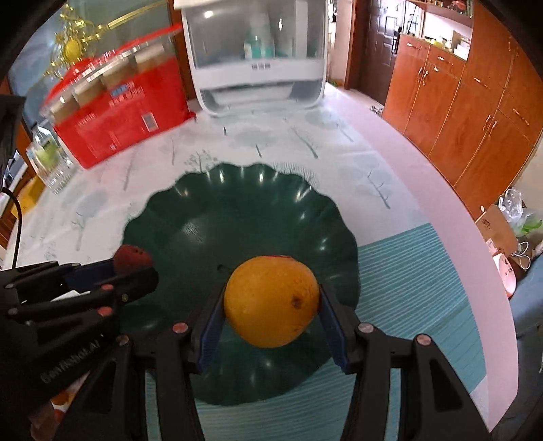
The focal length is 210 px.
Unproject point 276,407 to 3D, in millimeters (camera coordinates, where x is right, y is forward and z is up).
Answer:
(4, 125, -141)

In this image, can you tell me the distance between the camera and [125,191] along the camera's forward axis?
10.27 inches

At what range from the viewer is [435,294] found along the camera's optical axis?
0.165 meters

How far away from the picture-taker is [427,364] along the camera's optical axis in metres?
0.047

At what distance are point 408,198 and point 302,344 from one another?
0.228 m

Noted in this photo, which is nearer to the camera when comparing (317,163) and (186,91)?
(317,163)

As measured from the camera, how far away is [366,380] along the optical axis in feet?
0.154

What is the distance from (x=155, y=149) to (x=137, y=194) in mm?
115

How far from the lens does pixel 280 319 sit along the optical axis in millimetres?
91

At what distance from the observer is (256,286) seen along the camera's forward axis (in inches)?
3.75

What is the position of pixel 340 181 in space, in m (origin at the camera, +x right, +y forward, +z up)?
(0.087, 0.250, 0.066)

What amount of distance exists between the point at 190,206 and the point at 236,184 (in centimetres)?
5.8

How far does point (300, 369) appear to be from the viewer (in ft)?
0.410

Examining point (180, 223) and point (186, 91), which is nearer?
point (180, 223)

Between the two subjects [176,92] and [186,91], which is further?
[186,91]

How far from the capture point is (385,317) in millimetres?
160

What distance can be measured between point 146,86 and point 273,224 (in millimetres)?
336
